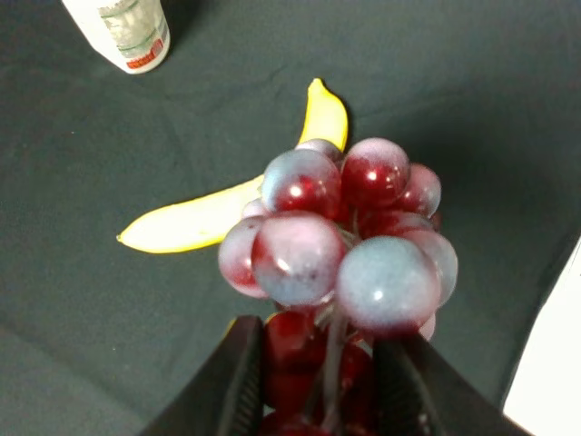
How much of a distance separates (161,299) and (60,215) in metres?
0.09

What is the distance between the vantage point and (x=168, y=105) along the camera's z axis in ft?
1.35

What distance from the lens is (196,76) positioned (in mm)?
417

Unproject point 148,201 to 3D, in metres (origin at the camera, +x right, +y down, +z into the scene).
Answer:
(-0.103, -0.010, 0.403)

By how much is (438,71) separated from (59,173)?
295 mm

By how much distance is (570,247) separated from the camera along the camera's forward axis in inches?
16.39

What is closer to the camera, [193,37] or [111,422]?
[111,422]

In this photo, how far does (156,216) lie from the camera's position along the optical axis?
1.234 ft

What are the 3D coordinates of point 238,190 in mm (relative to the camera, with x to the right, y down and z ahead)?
(-35, -17, 380)

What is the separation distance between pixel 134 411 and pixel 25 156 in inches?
7.78

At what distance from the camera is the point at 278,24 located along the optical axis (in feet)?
1.40

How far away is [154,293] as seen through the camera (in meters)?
0.40

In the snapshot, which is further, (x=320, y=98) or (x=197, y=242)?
(x=320, y=98)

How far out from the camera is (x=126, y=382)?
38.7 centimetres

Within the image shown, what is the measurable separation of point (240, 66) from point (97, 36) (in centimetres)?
10.5

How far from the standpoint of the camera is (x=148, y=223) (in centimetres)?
37.6

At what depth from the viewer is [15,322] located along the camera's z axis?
389mm

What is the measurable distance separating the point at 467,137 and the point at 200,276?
0.744 feet

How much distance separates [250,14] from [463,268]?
25.1 centimetres

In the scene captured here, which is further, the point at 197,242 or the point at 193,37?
the point at 193,37

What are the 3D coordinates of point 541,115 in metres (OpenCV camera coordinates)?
(0.194, -0.076, 0.429)
